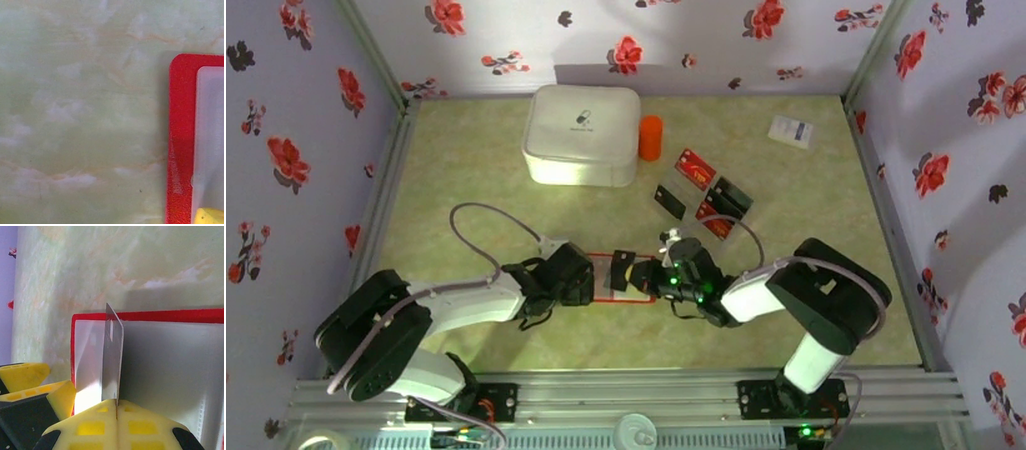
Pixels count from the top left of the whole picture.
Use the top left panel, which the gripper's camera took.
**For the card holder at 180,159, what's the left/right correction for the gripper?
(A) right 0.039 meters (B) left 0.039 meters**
A

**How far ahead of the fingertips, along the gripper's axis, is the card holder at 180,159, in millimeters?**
13 millimeters

